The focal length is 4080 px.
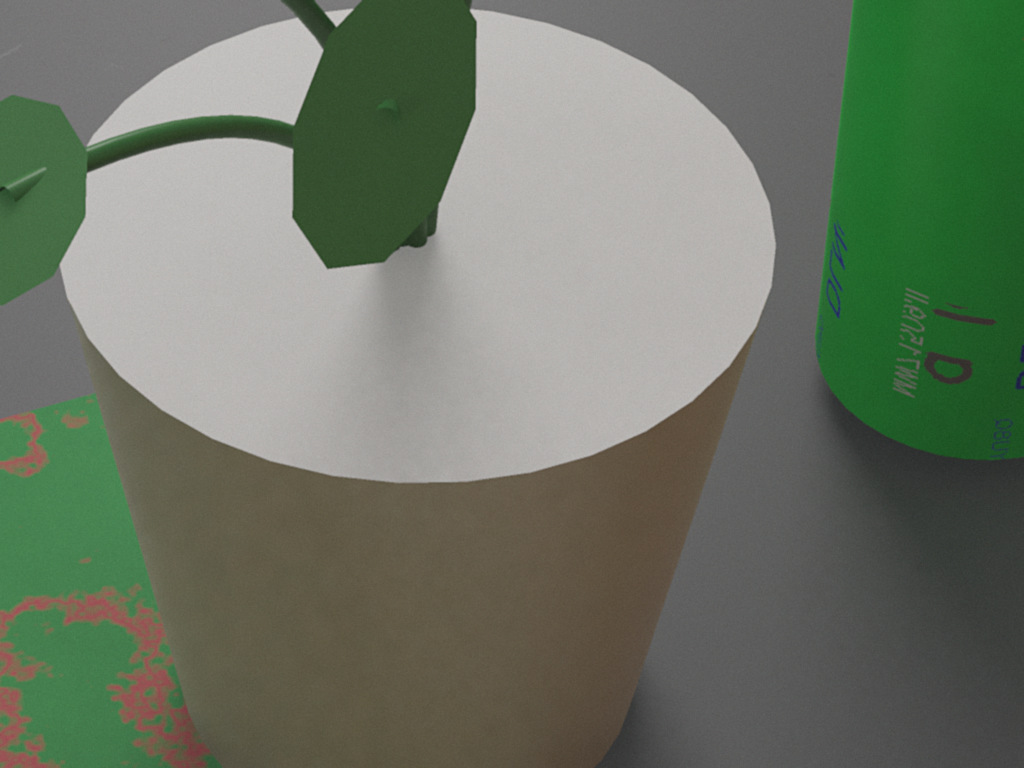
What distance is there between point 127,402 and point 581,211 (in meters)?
0.090

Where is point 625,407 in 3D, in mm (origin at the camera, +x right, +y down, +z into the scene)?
(19, 4, 694)

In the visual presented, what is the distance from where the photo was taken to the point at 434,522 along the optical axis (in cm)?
68.9

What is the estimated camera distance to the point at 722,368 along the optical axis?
0.702 metres

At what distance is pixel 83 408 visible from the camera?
0.854m

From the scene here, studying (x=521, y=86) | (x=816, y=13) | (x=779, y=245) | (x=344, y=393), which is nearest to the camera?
(x=344, y=393)

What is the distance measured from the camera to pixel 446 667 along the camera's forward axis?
0.725 metres

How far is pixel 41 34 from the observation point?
944 millimetres

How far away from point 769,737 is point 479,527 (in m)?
0.125

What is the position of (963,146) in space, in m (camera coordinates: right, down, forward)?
(0.087, -0.046, 0.788)

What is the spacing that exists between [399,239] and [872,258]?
0.837ft

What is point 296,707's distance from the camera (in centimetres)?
74.3

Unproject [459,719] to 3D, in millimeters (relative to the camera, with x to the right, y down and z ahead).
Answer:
(-10, 61, 740)

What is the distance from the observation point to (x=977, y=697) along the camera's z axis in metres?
0.804

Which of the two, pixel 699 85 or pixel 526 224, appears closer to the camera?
pixel 526 224

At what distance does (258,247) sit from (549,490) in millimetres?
73

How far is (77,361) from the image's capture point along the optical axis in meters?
0.865

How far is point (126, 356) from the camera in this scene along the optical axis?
2.295 ft

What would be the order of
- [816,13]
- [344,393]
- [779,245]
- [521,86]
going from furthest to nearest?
[816,13] → [779,245] → [521,86] → [344,393]

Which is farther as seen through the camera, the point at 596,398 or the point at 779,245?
the point at 779,245

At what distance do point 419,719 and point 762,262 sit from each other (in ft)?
0.340

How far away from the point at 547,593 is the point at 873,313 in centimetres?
14.3
